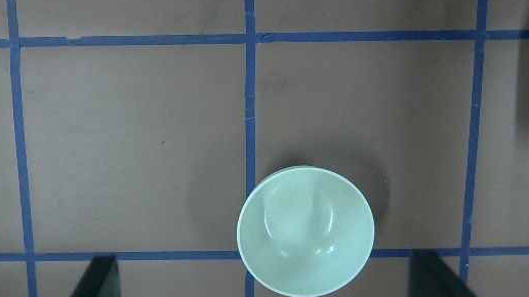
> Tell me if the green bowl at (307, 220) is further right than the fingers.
Yes
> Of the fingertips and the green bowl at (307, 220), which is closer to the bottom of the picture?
The fingertips
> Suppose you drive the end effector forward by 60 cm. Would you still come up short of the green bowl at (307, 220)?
No
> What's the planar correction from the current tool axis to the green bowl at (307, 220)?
Right 7.5 cm / down 12.1 cm
